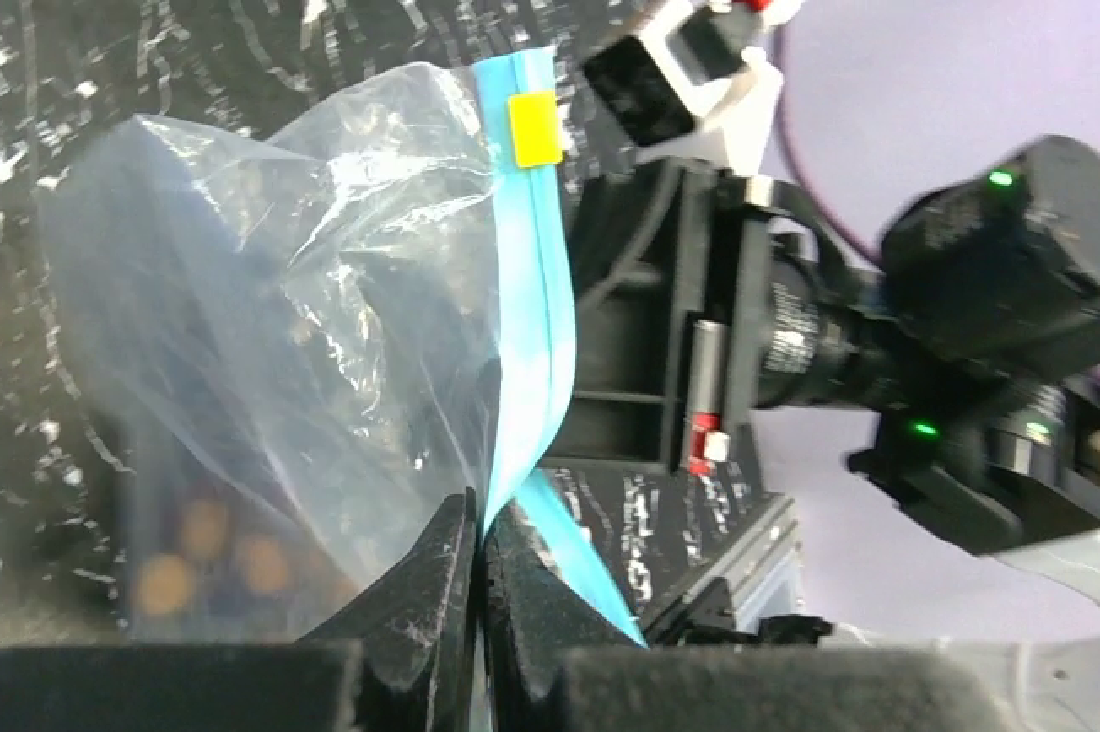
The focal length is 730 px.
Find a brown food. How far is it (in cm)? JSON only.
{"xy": [166, 589], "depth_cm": 32.6}
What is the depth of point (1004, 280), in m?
0.215
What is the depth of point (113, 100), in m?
0.330
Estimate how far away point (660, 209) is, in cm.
22.1
